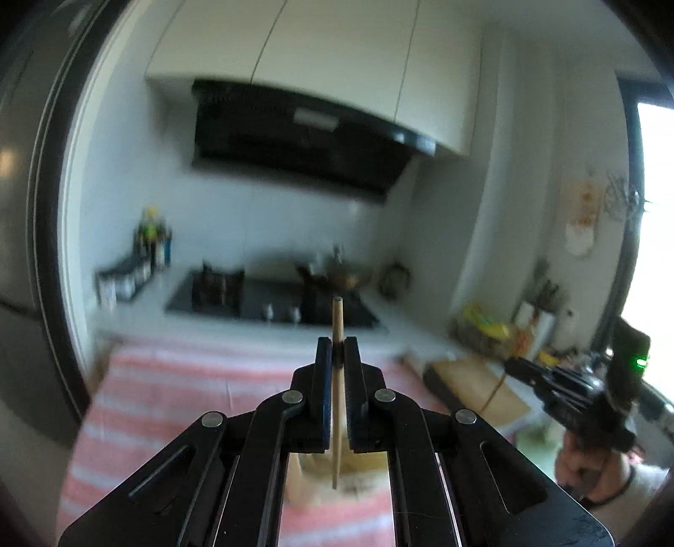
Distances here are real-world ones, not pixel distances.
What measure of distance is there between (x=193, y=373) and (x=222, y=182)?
32.60 inches

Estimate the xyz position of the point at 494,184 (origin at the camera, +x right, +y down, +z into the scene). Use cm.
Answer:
(63.7, -37.7, 84.5)

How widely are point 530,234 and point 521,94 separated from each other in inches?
26.02

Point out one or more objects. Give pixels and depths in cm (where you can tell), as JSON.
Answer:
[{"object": "pale wooden chopstick", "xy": [337, 320]}, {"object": "cream utensil holder", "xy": [362, 463], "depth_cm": 35.0}]

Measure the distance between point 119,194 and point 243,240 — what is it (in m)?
0.612

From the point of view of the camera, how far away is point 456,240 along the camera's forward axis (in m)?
0.973

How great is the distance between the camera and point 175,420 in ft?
1.273

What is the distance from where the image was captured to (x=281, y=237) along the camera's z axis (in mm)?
1183

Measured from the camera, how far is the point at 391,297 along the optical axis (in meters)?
1.307

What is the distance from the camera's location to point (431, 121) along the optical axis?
2.647 ft

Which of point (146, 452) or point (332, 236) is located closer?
point (146, 452)

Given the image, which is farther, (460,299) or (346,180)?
(346,180)

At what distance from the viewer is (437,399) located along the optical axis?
0.644 m

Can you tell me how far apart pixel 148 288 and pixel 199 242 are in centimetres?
37.3

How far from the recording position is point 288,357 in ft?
2.240

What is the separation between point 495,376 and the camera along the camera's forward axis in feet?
2.242

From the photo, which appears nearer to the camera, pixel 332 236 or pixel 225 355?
pixel 225 355

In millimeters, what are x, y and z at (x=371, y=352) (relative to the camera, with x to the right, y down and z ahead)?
(115, 231, 782)
